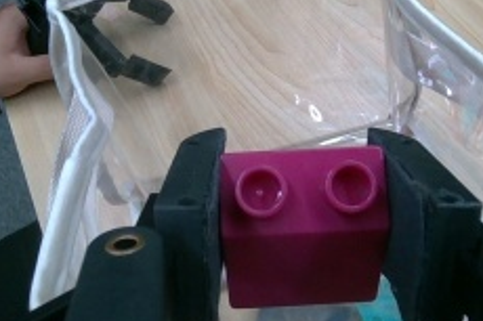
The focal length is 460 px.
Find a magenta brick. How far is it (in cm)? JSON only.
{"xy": [303, 202], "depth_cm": 8.9}
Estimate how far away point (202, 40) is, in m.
0.454
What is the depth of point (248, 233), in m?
0.087
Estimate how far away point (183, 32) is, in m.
0.461
